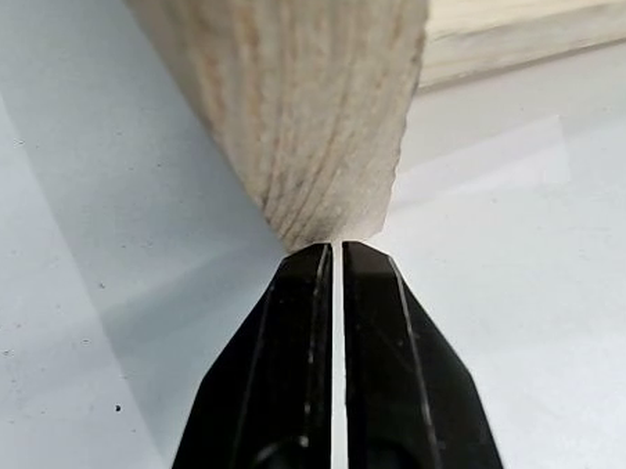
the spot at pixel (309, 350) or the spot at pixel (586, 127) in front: The spot at pixel (309, 350)
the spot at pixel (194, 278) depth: 11.0cm
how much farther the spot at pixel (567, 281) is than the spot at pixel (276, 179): 3.9cm
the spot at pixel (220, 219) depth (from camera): 11.5cm
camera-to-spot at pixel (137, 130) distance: 12.3cm
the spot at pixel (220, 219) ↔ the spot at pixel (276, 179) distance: 4.7cm
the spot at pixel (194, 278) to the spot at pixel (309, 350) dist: 5.3cm
